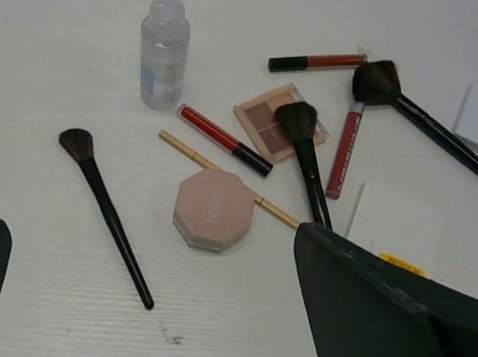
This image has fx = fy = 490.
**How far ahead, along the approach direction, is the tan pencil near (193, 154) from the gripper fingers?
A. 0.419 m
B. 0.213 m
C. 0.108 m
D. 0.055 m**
B

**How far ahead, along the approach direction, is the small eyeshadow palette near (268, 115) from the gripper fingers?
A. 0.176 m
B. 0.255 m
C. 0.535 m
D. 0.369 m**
B

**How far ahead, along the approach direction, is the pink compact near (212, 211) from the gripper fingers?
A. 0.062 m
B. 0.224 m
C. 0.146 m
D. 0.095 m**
C

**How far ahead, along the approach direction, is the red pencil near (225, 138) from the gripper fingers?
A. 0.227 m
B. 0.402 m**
A

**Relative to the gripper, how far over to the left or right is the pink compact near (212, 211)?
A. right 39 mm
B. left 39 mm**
A

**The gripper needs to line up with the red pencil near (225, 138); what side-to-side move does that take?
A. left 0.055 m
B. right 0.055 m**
B

